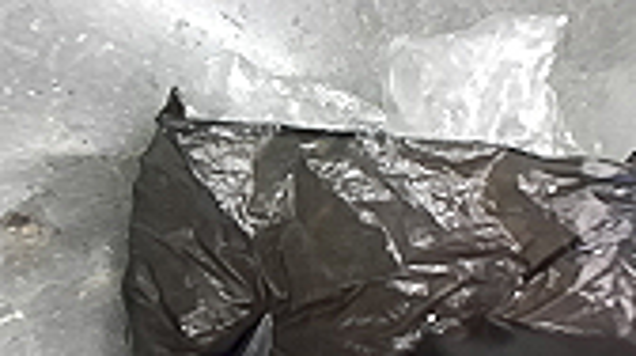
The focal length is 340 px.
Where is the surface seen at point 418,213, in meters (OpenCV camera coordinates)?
(0.034, 0.012, 0.118)

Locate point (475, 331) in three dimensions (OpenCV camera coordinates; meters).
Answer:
(0.055, 0.054, 0.120)

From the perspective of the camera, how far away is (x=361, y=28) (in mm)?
282

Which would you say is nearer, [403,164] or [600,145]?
[403,164]

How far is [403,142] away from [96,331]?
0.636 feet

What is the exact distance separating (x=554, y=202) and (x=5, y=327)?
254mm

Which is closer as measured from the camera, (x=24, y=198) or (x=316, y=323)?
(x=316, y=323)

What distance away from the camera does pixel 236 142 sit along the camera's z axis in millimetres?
117

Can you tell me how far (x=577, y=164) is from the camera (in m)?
0.133

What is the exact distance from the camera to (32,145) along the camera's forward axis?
0.568 ft

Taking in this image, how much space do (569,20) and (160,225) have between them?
607 mm

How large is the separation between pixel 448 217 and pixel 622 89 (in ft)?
2.351

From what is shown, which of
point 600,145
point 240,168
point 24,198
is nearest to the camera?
point 240,168

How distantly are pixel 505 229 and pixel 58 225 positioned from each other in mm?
211

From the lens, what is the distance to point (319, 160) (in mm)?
118

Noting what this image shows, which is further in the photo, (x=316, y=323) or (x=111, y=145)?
(x=111, y=145)

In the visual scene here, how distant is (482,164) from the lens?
0.124 metres

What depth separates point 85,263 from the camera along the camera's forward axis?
0.612ft

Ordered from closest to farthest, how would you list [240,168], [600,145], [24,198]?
[240,168] → [24,198] → [600,145]

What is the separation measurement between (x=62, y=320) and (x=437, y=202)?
0.199 metres

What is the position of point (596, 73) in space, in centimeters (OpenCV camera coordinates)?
(44.5, -16.7, 54.9)

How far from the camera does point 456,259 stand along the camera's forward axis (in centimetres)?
11.8

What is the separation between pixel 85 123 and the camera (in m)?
0.185
